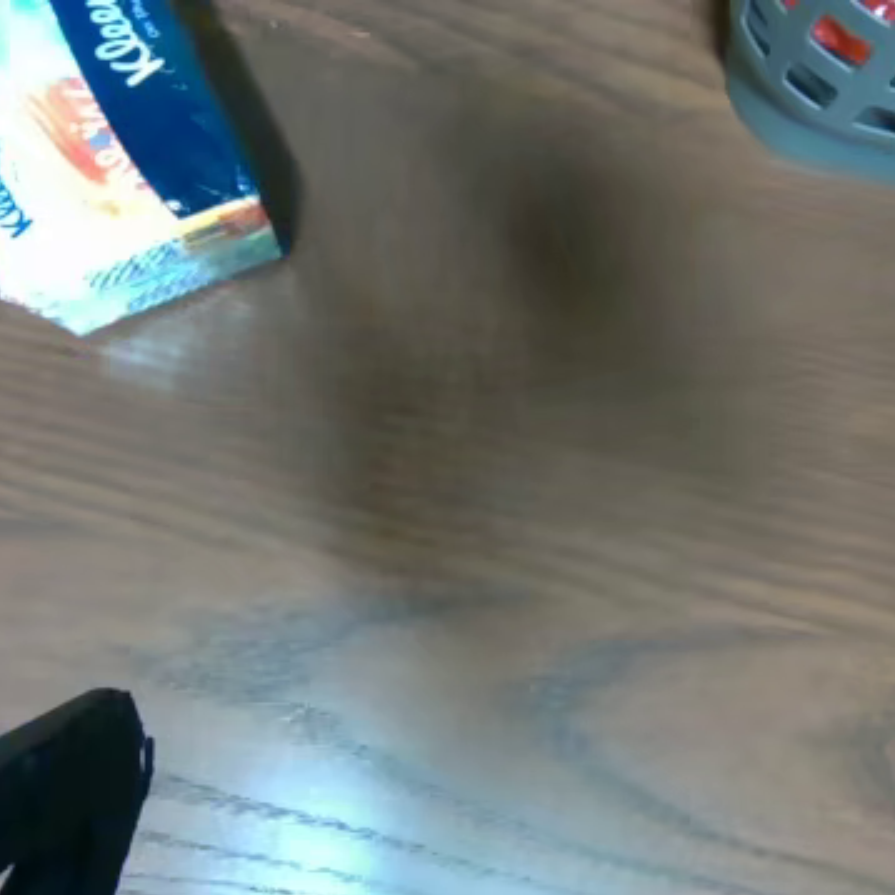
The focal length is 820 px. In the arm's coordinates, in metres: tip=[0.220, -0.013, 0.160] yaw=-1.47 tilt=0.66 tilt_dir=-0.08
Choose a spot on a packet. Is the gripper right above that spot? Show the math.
Packet: at (111, 196)
Going straight down, the gripper lands at: (458, 653)
Gap right in the image ~ -0.100 m
Gap up in the image ~ 0.125 m
Image right, in the arm's axes = (cos(yaw), sin(yaw)) = (cos(-1.47), sin(-1.47)) = (0.101, -0.995)
Image up, in the arm's axes = (-sin(yaw), cos(yaw)) = (0.995, 0.101)
Move = gap right * image right + gap up * image up = -0.100 * (0.101, -0.995) + 0.125 * (0.995, 0.101) = (0.114, 0.112) m
New position = tip + move = (0.220, -0.013) + (0.114, 0.112) = (0.334, 0.099) m
Length of the move = sqrt(0.114**2 + 0.112**2) = 0.160 m
Lined up (within 0.02 m)? 0.160 >= 0.02, so no
